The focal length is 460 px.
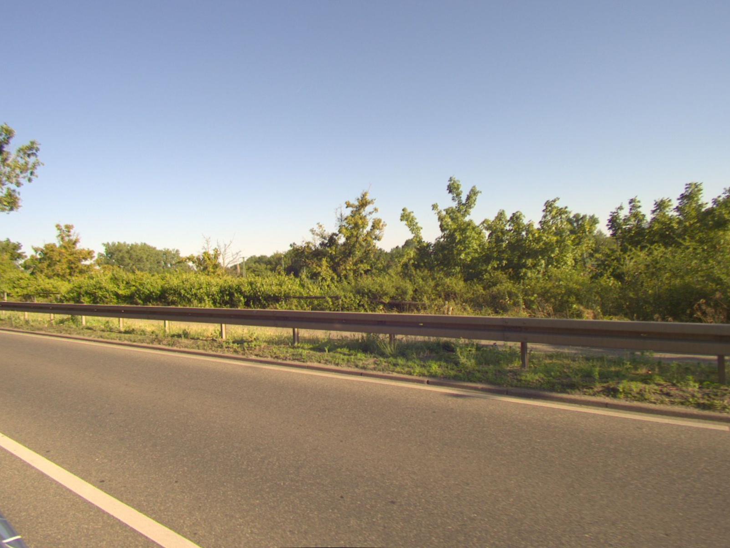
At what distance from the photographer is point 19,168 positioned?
68.2ft

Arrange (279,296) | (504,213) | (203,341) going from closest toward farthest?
(203,341) < (504,213) < (279,296)

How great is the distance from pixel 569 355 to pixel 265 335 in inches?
240

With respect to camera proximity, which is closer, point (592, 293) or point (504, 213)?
point (592, 293)

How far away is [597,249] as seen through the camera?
12.4m

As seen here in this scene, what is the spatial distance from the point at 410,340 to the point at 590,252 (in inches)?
263

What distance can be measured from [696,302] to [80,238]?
32060mm

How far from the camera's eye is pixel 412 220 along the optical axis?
1382 cm

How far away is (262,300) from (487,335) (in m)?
9.45

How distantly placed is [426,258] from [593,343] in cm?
854

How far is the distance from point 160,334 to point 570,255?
10.0 m

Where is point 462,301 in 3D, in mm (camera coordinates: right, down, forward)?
(2624, 726, 12553)

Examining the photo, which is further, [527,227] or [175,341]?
[527,227]

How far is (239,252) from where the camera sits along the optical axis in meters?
25.1

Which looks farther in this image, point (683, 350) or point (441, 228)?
point (441, 228)

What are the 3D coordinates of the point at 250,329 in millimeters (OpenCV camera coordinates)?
(-2403, 1115, 9392)

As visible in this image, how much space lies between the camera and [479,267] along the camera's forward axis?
12.8 m

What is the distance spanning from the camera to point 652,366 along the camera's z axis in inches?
244

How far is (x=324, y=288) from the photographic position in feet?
46.1

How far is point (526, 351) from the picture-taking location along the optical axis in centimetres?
700

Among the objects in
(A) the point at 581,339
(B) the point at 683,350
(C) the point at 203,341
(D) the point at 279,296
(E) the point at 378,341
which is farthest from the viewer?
(D) the point at 279,296

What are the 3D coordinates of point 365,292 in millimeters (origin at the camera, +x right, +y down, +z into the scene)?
(13, 479, 12190)

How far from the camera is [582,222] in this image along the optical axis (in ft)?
37.5
